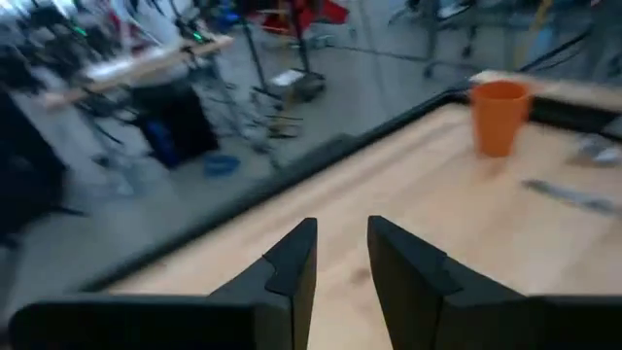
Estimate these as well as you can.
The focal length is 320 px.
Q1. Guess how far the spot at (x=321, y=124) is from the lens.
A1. I'd say 260.5 cm.

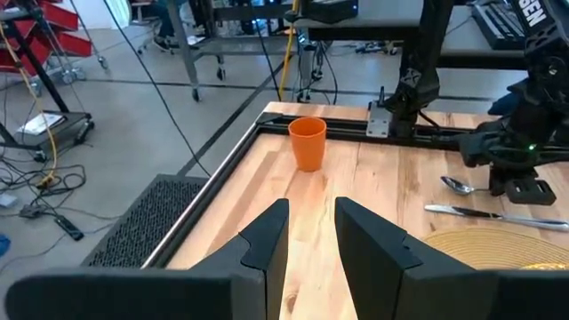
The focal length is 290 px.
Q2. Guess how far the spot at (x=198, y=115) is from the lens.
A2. I'd say 278.2 cm.

